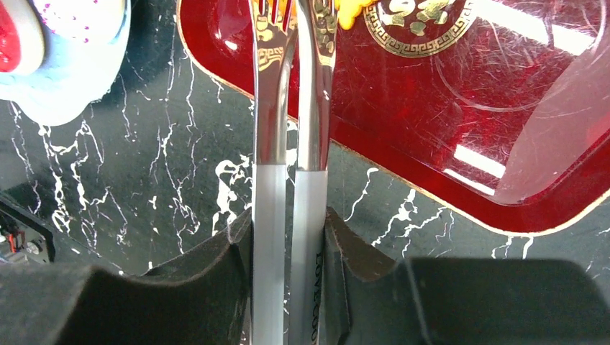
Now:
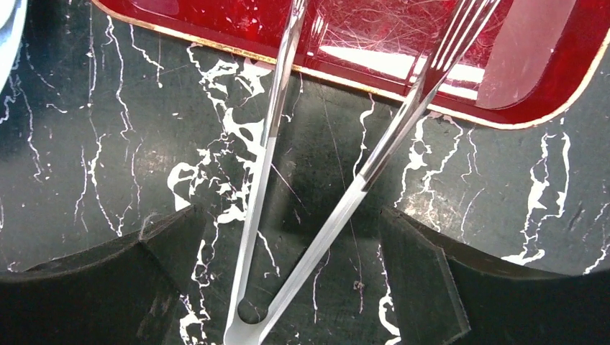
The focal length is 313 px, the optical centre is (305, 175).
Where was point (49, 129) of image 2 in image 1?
[137, 108]
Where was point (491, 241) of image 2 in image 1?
hidden
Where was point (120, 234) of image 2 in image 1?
[179, 193]
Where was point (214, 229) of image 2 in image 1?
[244, 211]
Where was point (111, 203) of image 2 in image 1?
[175, 171]
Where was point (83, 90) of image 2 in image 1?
[163, 87]
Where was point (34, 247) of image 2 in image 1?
[122, 182]
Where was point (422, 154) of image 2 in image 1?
[409, 212]
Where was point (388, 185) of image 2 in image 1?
[377, 223]
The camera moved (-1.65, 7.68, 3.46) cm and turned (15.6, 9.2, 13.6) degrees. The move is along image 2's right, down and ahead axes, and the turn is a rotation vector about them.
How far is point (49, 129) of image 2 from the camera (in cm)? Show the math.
In image 1: (137, 108)
Lens distortion: small
Without the rotation = (137, 108) rotated by (-15.6, -9.2, -13.6) degrees = (64, 243)
Shift in y = 243 - 129 = 114 px
Pixels from centre = 243 - 175 = 68 px
Depth = (focal length * move down - pixels from centre * move ahead) / shift = (313 * 7.68 - 68 * 3.46) / 114 = (2403.84 - 235.28) / 114 = 2168.56 / 114 = 19.0 cm
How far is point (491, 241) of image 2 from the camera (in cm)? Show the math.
In image 1: hidden, so can't triangulate
Depth by eye ~ 17.2 cm
